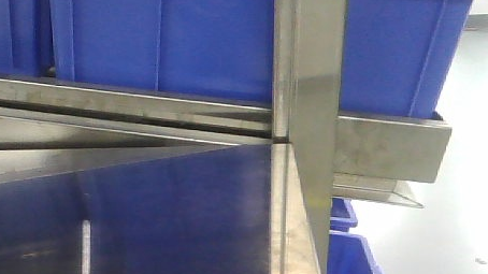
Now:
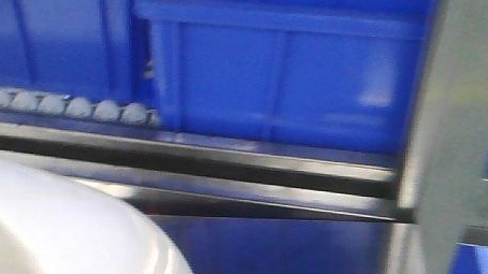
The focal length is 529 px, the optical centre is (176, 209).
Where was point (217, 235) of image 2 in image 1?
[105, 159]
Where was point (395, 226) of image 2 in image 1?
[273, 147]
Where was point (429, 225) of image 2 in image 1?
[303, 146]
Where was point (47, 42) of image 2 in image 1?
out of view
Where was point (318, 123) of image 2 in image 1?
[202, 70]
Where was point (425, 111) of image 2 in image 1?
[281, 11]
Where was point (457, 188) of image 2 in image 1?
[320, 98]
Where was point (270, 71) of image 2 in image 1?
[156, 14]
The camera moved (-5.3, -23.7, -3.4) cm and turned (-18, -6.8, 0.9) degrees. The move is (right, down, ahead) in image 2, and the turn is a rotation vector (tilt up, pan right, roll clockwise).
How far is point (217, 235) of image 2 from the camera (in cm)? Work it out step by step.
In image 1: (105, 159)
Lens distortion: small
Without the rotation = (105, 159) rotated by (18, 6.8, -0.9) degrees = (163, -18)
Disparity in y = -18 - 235 = -253 px
Pixels from centre = -18 - 209 = -227 px
Depth = (focal length * move down - pixels from centre * move ahead) / disparity = (529 * (-23.7) - (-227) * (-3.4)) / (-253) = (-12537.3 - 771.8) / (-253) = -13309.1 / (-253) = 52.6 cm
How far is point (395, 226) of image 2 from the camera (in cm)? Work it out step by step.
In image 1: (273, 147)
Lens distortion: small
Without the rotation = (273, 147) rotated by (18, 6.8, -0.9) degrees = (350, -42)
Disparity in y = -42 - 226 = -268 px
Pixels from centre = -42 - 209 = -251 px
Depth = (focal length * move down - pixels from centre * move ahead) / disparity = (529 * (-23.7) - (-251) * (-3.4)) / (-268) = (-12537.3 - 853.4) / (-268) = -13390.7 / (-268) = 50.0 cm
